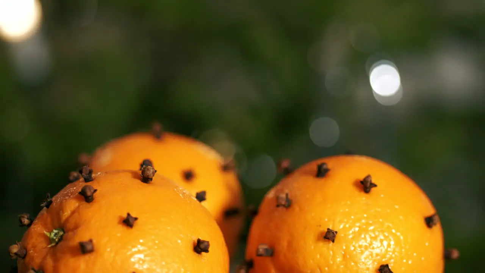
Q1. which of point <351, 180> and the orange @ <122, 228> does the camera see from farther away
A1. That's point <351, 180>.

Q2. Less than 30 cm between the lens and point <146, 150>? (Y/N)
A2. Y

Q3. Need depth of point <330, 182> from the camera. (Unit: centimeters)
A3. 22.9 cm.

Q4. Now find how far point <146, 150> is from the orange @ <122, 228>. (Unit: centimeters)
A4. That's roughly 6.3 cm.

